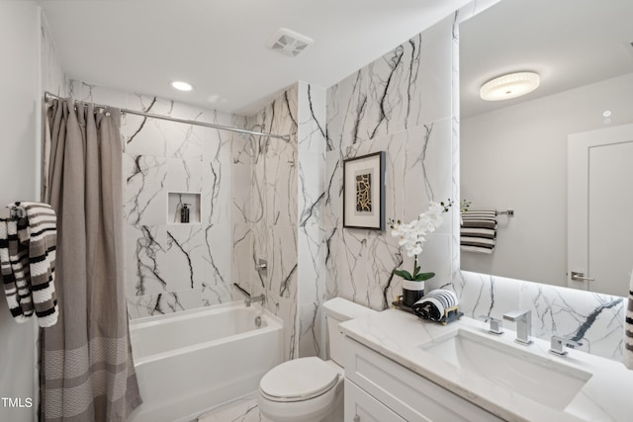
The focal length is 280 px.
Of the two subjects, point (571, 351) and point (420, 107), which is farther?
point (420, 107)

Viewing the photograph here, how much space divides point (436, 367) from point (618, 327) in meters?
0.68

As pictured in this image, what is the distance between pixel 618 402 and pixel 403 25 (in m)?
1.80

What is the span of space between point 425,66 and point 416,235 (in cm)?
96

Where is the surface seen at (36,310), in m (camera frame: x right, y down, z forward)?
(-0.97, 0.34, 0.98)

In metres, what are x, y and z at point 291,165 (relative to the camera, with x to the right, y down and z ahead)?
(-0.21, -0.37, 2.33)

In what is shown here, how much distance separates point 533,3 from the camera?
3.94 ft

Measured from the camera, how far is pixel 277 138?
8.28 ft

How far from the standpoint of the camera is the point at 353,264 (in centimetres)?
209

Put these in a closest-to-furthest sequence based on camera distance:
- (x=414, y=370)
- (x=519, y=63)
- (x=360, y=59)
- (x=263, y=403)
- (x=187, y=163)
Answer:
(x=414, y=370), (x=519, y=63), (x=263, y=403), (x=360, y=59), (x=187, y=163)

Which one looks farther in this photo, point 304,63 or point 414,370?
point 304,63

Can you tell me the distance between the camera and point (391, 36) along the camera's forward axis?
1681 millimetres

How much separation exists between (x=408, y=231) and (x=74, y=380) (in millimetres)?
1977

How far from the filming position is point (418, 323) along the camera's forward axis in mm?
1361

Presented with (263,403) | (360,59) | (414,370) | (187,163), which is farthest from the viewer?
(187,163)

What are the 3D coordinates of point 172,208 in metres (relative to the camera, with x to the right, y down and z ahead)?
(-1.36, -0.03, 2.67)

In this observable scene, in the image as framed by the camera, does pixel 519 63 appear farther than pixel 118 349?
No

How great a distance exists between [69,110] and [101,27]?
495 millimetres

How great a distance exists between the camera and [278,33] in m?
1.62

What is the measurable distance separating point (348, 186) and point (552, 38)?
4.32 feet

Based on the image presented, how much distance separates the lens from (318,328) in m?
2.33

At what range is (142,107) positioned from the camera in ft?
8.20

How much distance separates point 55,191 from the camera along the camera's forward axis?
154 cm
